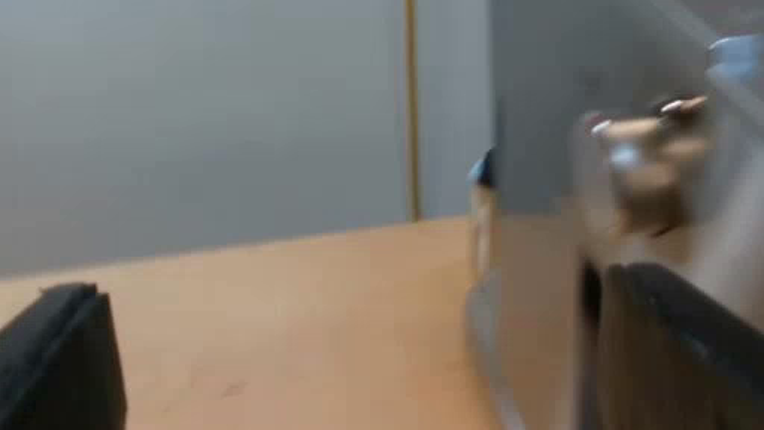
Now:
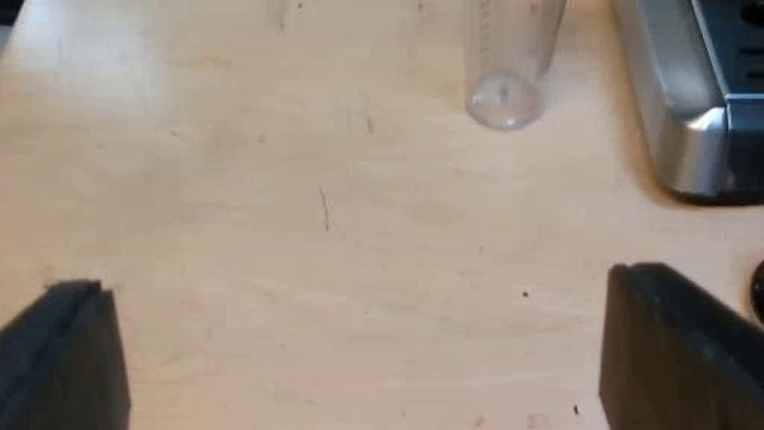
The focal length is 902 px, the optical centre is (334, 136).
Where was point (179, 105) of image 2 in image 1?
out of view
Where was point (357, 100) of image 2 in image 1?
out of view
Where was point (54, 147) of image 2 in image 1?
out of view
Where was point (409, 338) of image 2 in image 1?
out of view
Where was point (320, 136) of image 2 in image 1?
out of view
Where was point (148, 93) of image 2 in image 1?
out of view
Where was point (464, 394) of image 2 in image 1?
out of view
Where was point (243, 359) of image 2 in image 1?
out of view
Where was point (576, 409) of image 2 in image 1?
out of view
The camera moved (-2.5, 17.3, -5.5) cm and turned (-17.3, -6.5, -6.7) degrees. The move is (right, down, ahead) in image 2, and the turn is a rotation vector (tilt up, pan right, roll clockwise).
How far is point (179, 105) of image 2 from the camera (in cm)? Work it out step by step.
Match in image 1: out of view, so can't triangulate
Depth ≈ 50.3 cm
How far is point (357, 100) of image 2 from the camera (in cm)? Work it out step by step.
Match in image 1: out of view, so can't triangulate
Depth ≈ 49.5 cm
